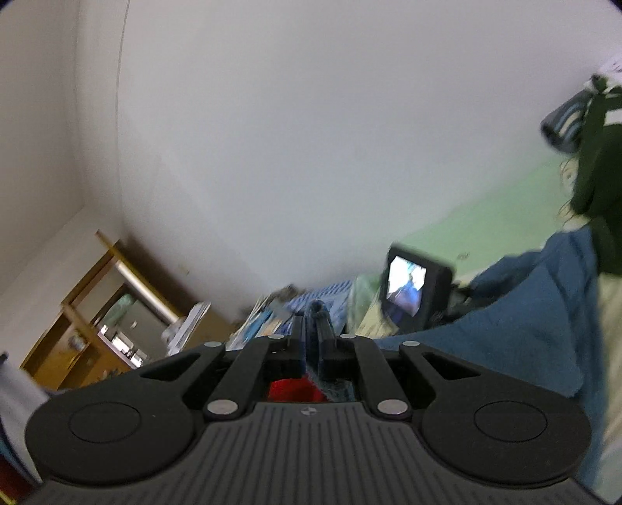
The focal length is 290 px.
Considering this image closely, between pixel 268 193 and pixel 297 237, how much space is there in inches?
7.81

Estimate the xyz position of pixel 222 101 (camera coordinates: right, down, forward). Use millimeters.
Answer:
(-269, -470, 790)

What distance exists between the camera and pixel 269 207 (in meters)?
1.031

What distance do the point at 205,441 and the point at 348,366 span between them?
0.055 meters

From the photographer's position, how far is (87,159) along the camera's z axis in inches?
66.16

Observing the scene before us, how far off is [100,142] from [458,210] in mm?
1943

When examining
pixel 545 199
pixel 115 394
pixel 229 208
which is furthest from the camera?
pixel 229 208

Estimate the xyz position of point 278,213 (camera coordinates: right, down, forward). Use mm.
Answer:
(-111, -139, 1031)

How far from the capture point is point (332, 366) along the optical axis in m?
0.089

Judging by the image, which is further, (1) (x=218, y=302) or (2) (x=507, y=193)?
(1) (x=218, y=302)

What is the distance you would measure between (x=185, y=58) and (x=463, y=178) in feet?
2.937

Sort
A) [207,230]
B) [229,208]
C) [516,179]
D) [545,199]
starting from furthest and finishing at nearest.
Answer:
[207,230], [229,208], [516,179], [545,199]

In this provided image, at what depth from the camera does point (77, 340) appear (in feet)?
7.024

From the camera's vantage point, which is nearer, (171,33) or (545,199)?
(545,199)

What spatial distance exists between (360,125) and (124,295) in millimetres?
4011

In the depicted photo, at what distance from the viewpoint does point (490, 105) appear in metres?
0.455

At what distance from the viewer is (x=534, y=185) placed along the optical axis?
447mm

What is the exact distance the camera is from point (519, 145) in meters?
0.472

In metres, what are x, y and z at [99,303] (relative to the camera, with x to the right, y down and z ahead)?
(-2.709, 0.661, 2.988)

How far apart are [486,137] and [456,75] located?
151 mm

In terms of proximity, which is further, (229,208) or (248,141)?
(229,208)

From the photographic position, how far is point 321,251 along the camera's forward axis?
1.049m

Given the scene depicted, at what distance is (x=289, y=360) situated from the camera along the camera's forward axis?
8.9 centimetres
